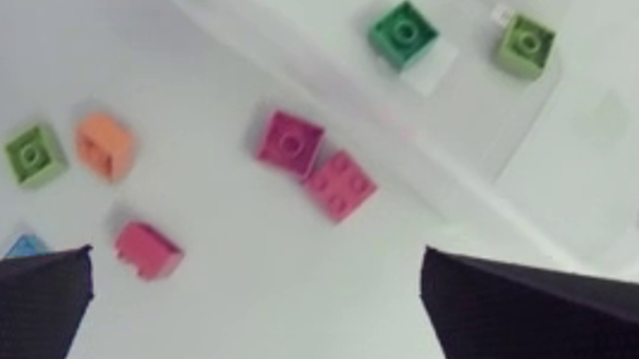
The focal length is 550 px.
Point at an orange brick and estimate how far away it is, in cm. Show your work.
Position in the image: (106, 142)
Endpoints: (80, 122), (128, 170)
Size in the image = sqrt((128 - 80)^2 + (170 - 122)^2) = 68 px
Real size: about 4.1 cm
Distance from the camera = focal length * real size / size in the image = 550 * 4.1 / 68 = 33.2 cm
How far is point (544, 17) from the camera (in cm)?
31.6
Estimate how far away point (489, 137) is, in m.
0.323
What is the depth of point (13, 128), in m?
0.357
